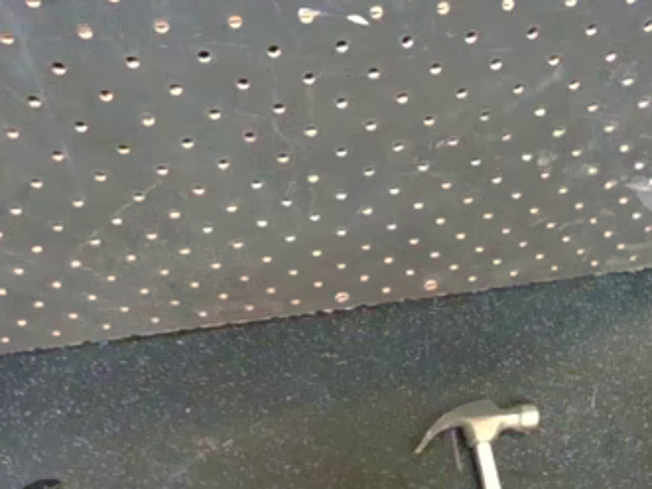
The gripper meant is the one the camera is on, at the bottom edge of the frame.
Report the horizontal and vertical correction that brings the gripper in line with the pegboard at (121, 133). Measure in metres.
Answer: 0.10 to the left, 0.01 up
What is the lateral distance, with direction, from the gripper tips to the hammer? Measure in metres.
Answer: 0.05 to the right
What is the remaining forward travel for the fingers to reach the hammer? Measure in metres. Digits only.
Answer: 0.19
